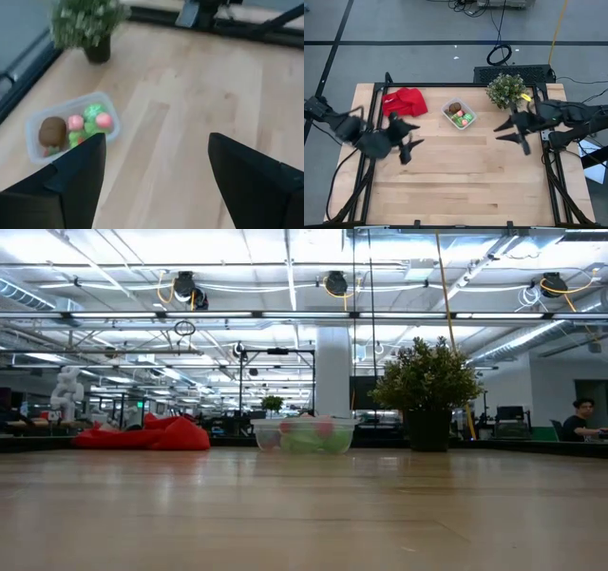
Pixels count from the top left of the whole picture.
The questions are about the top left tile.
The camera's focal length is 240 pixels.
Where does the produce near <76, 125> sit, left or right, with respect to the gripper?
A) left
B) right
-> A
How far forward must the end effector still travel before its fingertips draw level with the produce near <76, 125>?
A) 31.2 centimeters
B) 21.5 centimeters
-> A
